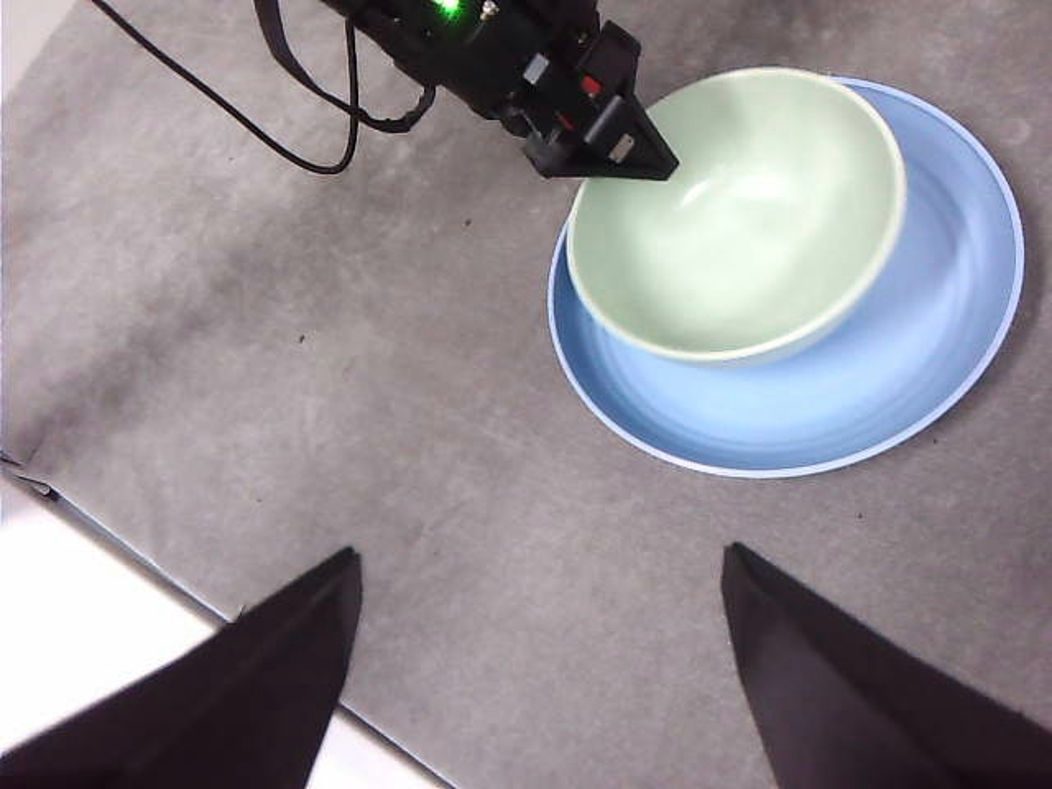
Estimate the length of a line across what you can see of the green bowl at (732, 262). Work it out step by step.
Real size ~ 13.4 cm
Edges: (632, 343), (854, 94)
Apparent size = sqrt((854 - 632)**2 + (343 - 94)**2) = 334 px
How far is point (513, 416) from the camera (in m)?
0.377
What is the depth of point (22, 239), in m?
0.603
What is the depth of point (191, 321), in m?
0.491
